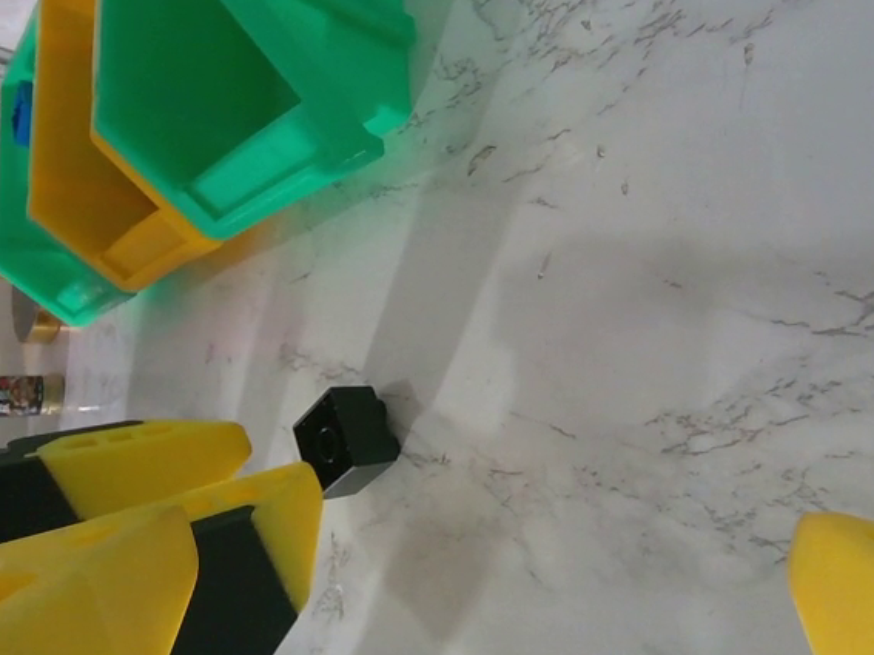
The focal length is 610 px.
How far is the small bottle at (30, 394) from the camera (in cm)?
54.7
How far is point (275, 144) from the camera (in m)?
0.221
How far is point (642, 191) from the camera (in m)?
0.167
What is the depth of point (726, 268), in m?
0.150
